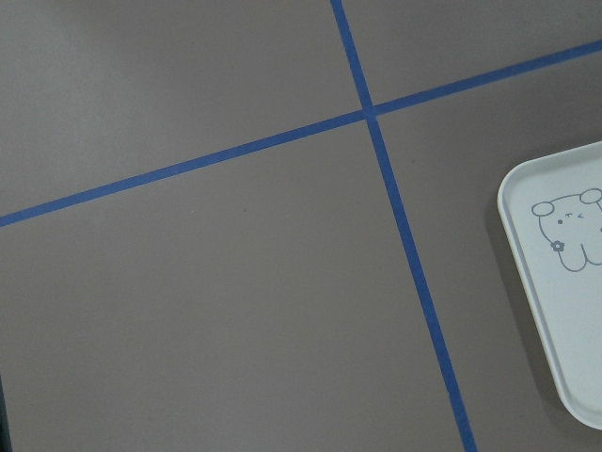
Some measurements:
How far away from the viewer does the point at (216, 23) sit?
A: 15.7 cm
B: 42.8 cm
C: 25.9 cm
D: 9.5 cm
B
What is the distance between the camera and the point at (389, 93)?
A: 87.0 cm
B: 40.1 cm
B
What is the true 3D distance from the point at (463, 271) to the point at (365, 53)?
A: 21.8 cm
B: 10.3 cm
A
